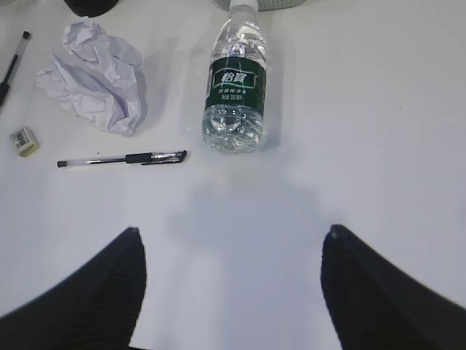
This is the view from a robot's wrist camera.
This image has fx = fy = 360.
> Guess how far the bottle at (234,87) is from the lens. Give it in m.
Approximately 0.340 m.
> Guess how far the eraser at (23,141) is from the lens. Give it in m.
Approximately 0.425 m.
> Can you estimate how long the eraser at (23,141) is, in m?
That's around 0.036 m.
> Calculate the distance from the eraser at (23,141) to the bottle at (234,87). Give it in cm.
About 26.7 cm, straight-line.
